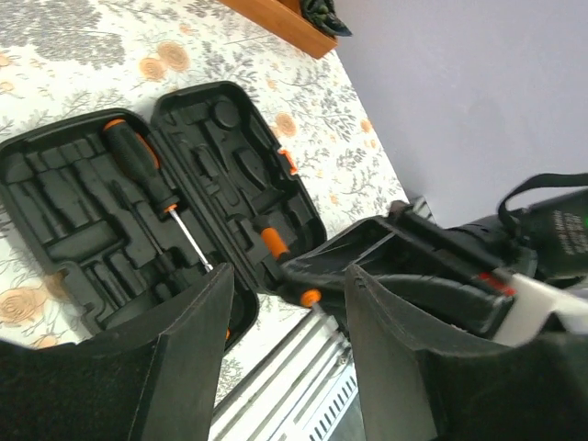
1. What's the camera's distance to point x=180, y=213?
362 mm
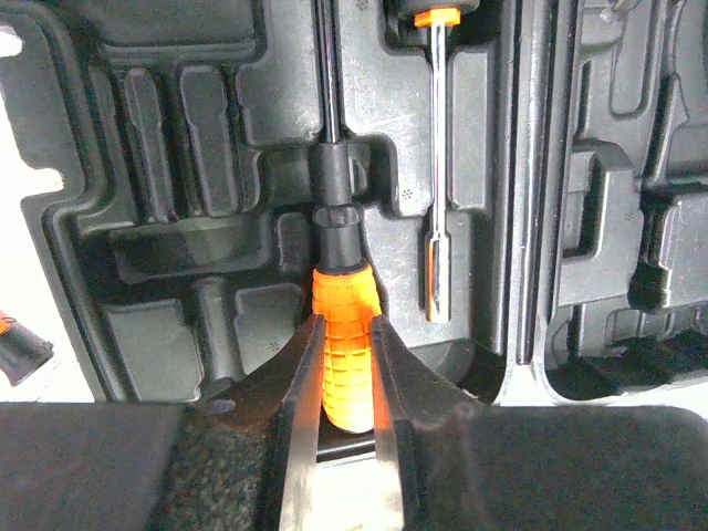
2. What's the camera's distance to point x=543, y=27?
130 mm
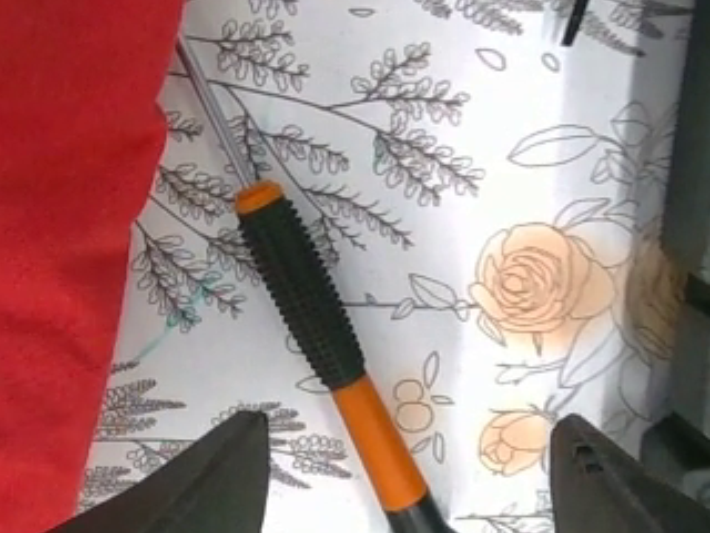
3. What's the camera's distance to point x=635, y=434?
206 mm
